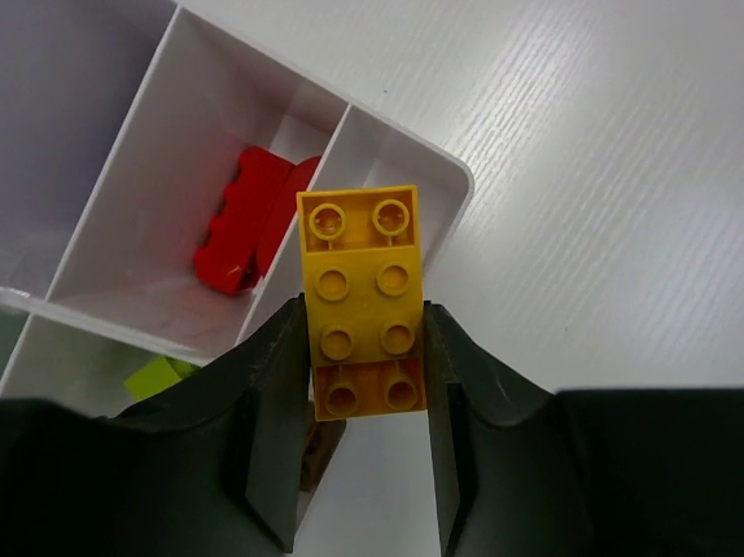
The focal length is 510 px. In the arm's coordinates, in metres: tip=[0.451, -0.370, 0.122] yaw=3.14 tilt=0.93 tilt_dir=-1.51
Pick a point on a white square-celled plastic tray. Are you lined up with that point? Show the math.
White square-celled plastic tray: at (121, 70)
Going straight down, the gripper lands at: (369, 312)
Gap right in the image: about -0.098 m
Gap up in the image: about 0.091 m
Image right, in the arm's axes = (cos(yaw), sin(yaw)) = (cos(3.14), sin(3.14)) = (-1.000, 0.002)
Image up, in the arm's axes = (-sin(yaw), cos(yaw)) = (-0.002, -1.000)
Move = gap right * image right + gap up * image up = -0.098 * (-1.000, 0.002) + 0.091 * (-0.002, -1.000) = (0.098, -0.091) m
New position = tip + move = (0.451, -0.370) + (0.098, -0.091) = (0.549, -0.461) m
Distance to move = sqrt(0.098^2 + (-0.091)^2) = 0.134 m
Lined up (within 0.02 m)? 0.134 >= 0.02, so no
